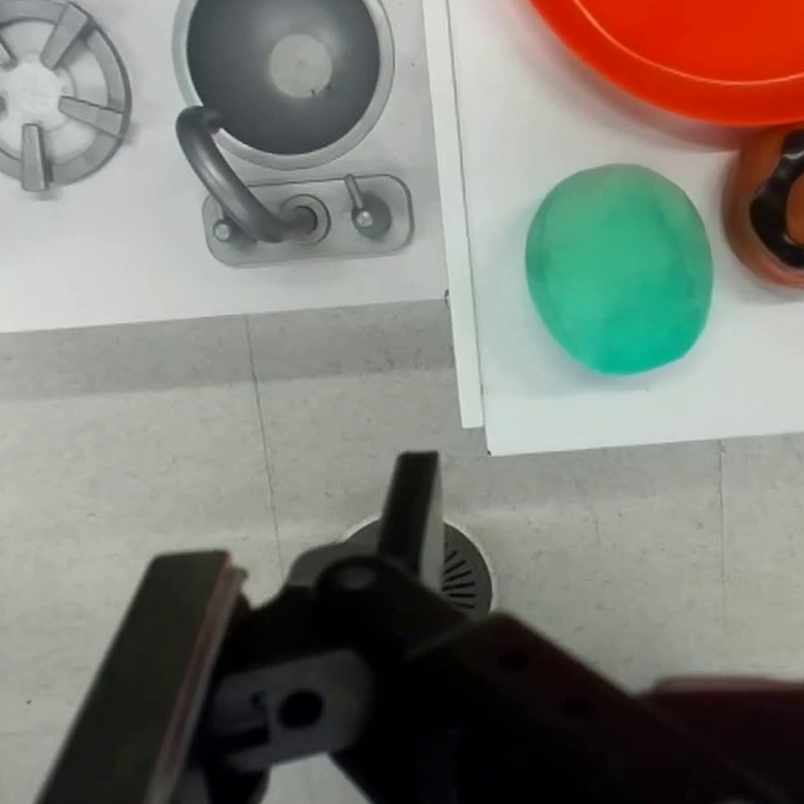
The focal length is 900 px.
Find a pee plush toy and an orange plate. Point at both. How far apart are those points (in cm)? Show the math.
Pee plush toy: at (618, 267), depth ≈ 27.9 cm
Orange plate: at (773, 16), depth ≈ 30.9 cm
Difference in the image plane ≈ 10.6 cm
Depth difference = 30.9 - 27.9 = 3.0 cm
Straight-line distance = √(difference in the image plane² + depth difference²) = √(10.6² + 3.0²) = 11.0 cm
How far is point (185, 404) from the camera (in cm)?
116.8
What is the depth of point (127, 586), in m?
1.222
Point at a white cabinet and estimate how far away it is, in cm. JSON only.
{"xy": [773, 373], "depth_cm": 34.3}
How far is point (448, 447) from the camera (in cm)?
119.1
